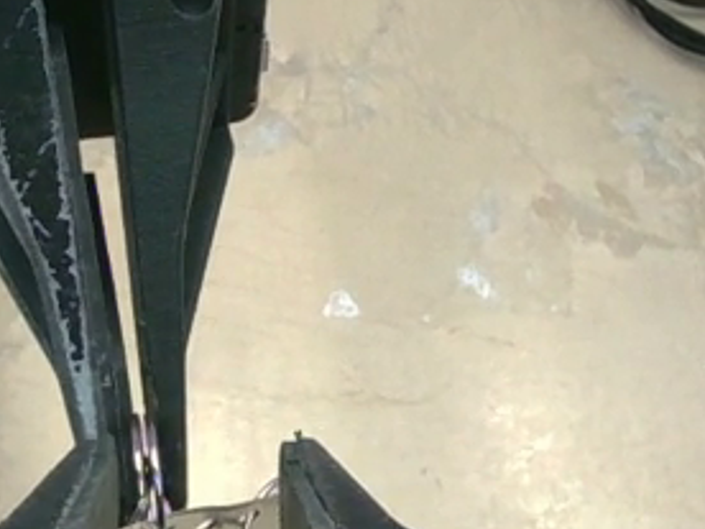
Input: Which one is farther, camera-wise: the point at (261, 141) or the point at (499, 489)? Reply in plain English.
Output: The point at (261, 141) lies farther out.
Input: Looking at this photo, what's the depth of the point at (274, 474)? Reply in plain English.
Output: Somewhere near 499 mm.
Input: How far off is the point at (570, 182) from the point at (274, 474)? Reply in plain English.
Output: Around 232 mm, point to point.
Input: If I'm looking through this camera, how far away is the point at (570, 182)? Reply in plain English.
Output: Estimated at 610 mm.
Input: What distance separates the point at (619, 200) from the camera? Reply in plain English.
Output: The point at (619, 200) sits about 607 mm away.
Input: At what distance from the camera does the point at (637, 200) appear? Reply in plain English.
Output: The depth is 609 mm.
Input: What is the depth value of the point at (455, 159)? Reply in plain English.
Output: The point at (455, 159) sits about 607 mm away.
